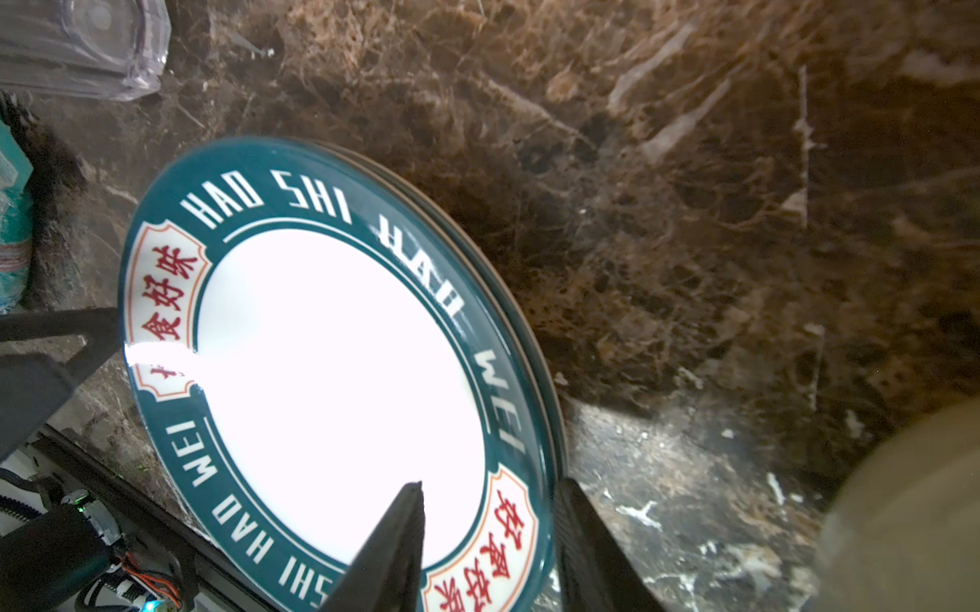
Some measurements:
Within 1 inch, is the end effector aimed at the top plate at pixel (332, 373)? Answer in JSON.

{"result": false}

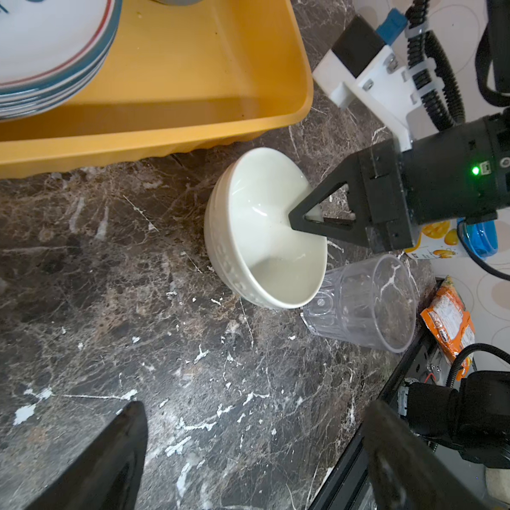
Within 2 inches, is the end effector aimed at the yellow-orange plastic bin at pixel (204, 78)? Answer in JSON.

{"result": false}

